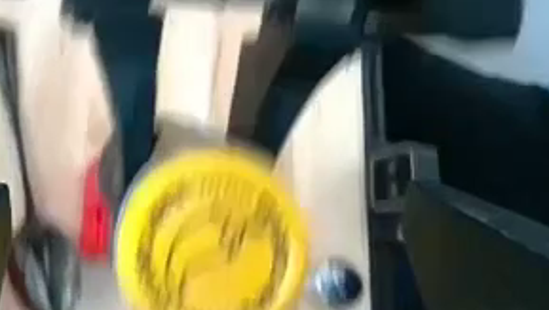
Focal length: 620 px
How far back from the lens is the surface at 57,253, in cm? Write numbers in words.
thirty-seven centimetres
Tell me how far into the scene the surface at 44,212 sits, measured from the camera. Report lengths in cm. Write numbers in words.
thirty-nine centimetres
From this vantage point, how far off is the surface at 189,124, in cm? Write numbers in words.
forty-five centimetres
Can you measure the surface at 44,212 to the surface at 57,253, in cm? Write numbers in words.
three centimetres
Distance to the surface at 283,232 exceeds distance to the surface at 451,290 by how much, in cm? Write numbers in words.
five centimetres
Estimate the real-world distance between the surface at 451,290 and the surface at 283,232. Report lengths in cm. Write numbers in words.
six centimetres
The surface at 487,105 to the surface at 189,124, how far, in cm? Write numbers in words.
fifty-six centimetres
